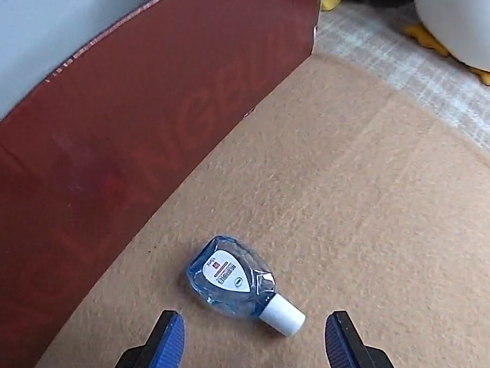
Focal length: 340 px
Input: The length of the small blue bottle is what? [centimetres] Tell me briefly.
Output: Roughly 5.5 centimeters.
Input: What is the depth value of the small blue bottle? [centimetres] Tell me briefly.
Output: 14.4 centimeters.
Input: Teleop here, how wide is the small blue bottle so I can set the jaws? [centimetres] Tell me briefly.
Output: Approximately 2.7 centimeters.
